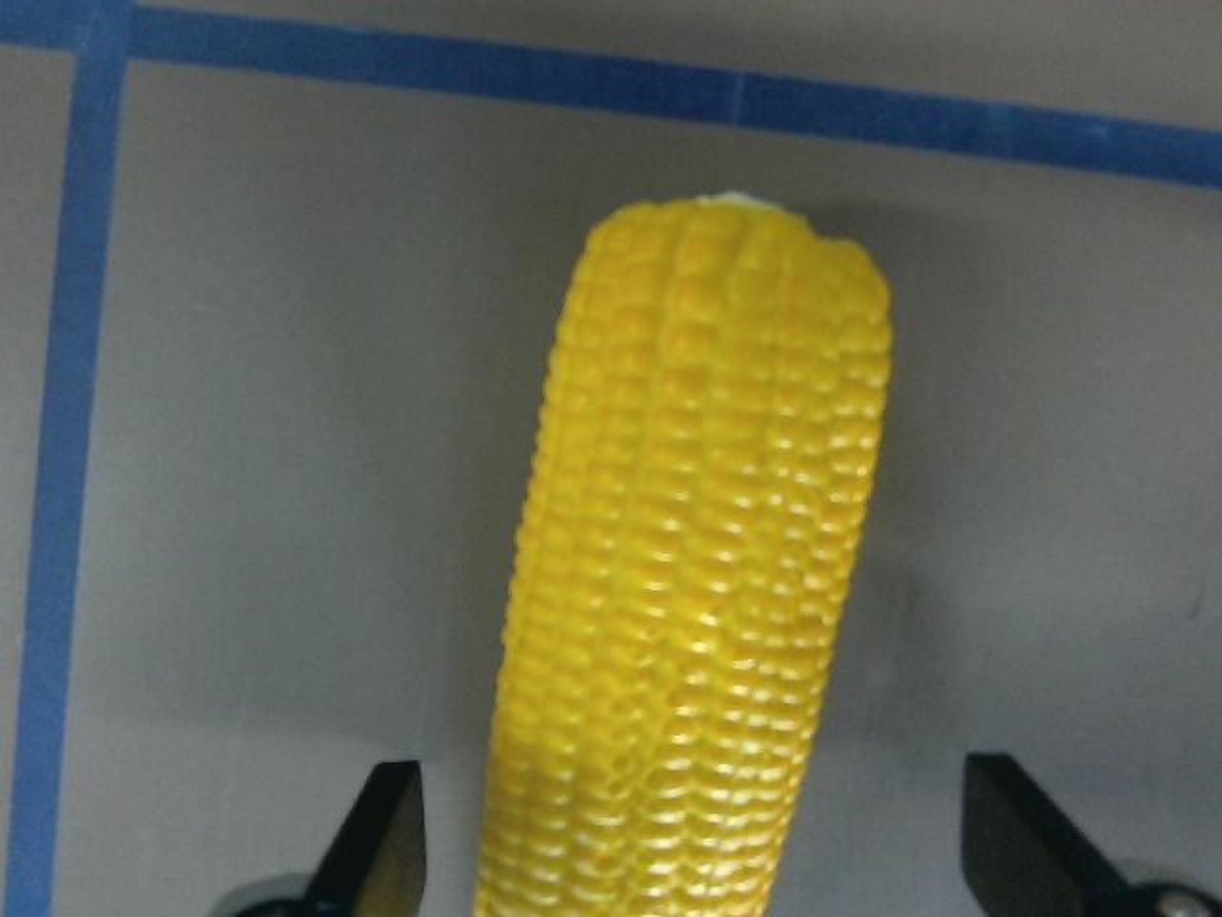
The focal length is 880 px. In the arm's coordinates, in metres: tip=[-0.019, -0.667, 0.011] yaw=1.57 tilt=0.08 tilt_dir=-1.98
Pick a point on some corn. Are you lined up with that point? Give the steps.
Corn: pixel (711, 419)
Going straight down, the gripper lands at: (684, 778)
Error right in the picture ~ 0.003 m
Error up in the picture ~ 0.066 m
Picture right, in the arm's axes = (cos(yaw), sin(yaw)) = (cos(1.57), sin(1.57)) = (0.001, 1.000)
Picture up, in the arm's axes = (-sin(yaw), cos(yaw)) = (-1.000, 0.001)
Move = error right * picture right + error up * picture up = 0.003 * (0.001, 1.000) + 0.066 * (-1.000, 0.001) = (-0.066, 0.003) m
Goal = tip + move = (-0.019, -0.667) + (-0.066, 0.003) = (-0.085, -0.664) m
Distance to move = sqrt((-0.066)**2 + 0.003**2) = 0.066 m
Lined up (within 0.02 m)? 0.066 >= 0.02, so no
